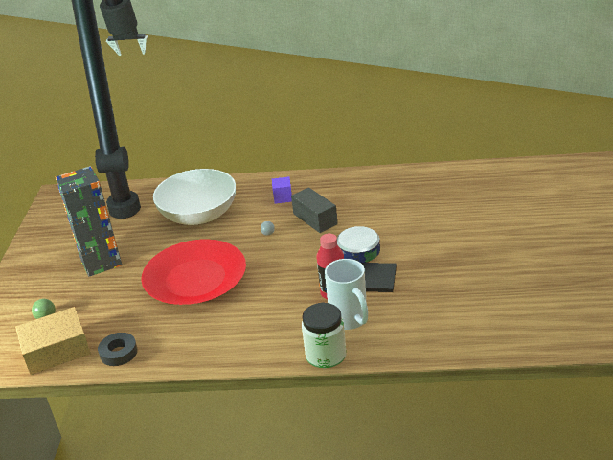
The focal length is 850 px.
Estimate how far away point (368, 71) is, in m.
4.452
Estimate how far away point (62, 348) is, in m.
1.496
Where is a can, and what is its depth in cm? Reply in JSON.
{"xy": [359, 243], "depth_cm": 166.4}
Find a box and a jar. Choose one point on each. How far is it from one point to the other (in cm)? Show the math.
Box: pixel (52, 340), depth: about 149.0 cm
Jar: pixel (324, 335), depth: about 139.7 cm
Difference in the image plane: about 47.3 cm
Depth difference = 149.0 - 139.7 = 9.3 cm
Distance = sqrt(difference in the image plane^2 + depth difference^2) = sqrt(47.3^2 + 9.3^2) = 48.2 cm
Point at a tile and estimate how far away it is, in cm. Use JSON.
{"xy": [379, 276], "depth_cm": 161.7}
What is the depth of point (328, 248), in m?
1.531
